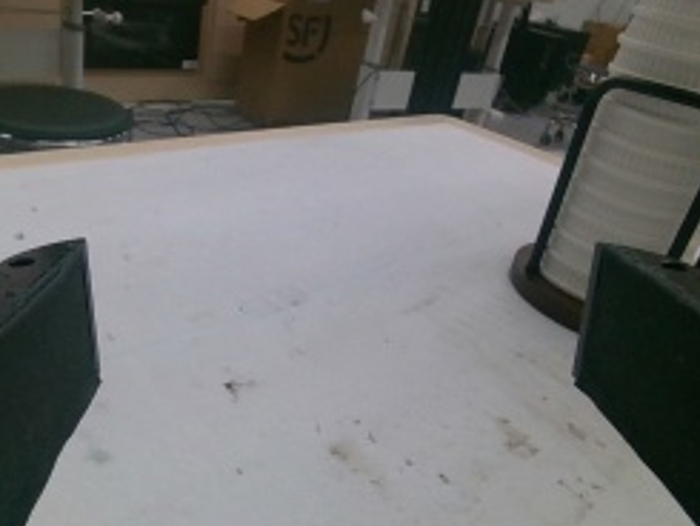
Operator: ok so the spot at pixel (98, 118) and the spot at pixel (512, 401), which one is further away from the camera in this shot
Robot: The spot at pixel (98, 118), I'd say.
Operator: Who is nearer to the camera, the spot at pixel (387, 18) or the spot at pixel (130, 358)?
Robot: I'd say the spot at pixel (130, 358).
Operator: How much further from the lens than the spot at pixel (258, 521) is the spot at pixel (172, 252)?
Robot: It's 13.7 cm farther away.
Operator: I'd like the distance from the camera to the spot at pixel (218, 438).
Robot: 22.0 cm, roughly.
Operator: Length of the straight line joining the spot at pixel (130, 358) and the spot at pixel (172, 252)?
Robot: Looks like 9.5 cm.
